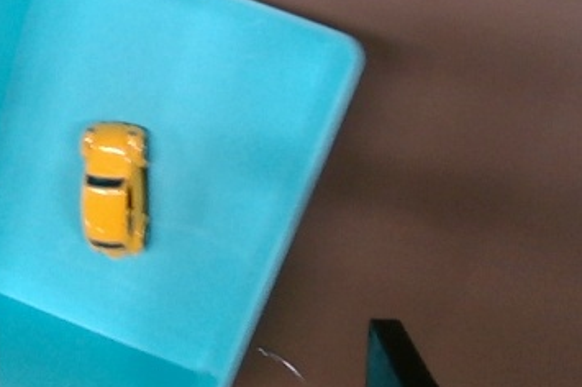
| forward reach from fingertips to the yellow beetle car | 12 inches. |
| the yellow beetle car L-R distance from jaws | Left: 3 inches. |
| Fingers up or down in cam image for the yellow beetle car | Up. |
